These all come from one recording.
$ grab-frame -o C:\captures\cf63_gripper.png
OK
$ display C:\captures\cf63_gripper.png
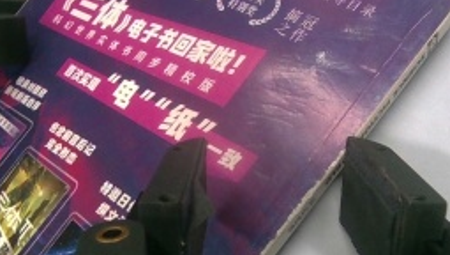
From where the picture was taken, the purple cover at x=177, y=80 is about 138 millimeters away.
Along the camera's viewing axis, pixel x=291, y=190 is 94 millimeters out.
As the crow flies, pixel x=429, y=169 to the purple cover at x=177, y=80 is 86 millimeters.
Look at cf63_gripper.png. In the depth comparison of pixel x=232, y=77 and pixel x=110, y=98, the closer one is pixel x=232, y=77.
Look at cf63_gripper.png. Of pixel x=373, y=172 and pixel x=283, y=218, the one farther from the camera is pixel x=283, y=218.
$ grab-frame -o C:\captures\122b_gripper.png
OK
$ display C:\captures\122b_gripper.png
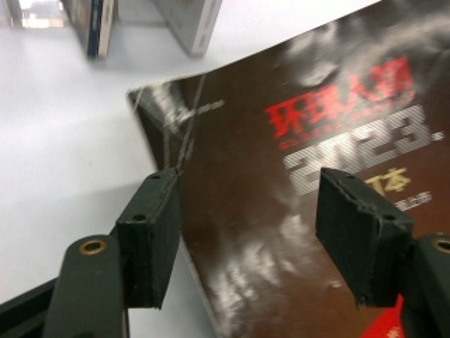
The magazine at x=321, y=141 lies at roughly 164 millimeters from the camera.
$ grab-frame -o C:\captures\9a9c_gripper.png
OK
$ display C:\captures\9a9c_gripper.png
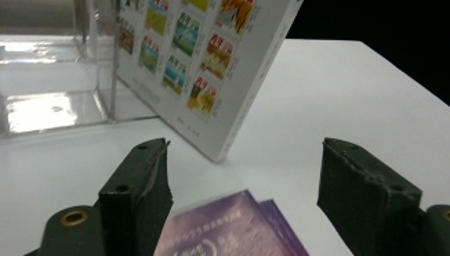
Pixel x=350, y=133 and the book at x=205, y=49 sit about 231 millimeters from each other.
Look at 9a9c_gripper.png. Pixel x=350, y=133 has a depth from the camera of 370 millimeters.
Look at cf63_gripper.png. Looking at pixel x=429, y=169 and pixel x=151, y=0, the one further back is pixel x=151, y=0.
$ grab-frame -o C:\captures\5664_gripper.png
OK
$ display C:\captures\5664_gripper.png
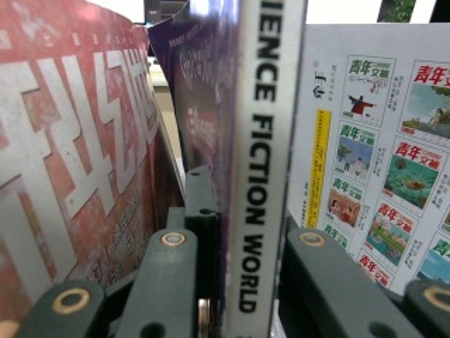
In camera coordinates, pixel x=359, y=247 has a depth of 195 millimeters.
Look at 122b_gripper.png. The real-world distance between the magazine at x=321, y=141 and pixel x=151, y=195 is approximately 110 millimeters.
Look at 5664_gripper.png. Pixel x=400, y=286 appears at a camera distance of 169 millimeters.
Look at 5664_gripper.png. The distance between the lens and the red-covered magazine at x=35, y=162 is 45 millimeters.
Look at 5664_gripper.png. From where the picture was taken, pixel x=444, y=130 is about 140 millimeters away.
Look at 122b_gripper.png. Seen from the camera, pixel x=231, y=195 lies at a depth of 157 millimeters.
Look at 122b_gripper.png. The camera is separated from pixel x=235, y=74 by 163 millimeters.
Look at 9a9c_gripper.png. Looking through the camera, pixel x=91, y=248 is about 56 millimeters away.
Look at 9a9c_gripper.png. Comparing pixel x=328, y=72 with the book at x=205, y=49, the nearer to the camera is the book at x=205, y=49.
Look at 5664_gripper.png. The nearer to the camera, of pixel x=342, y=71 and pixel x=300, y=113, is pixel x=342, y=71.
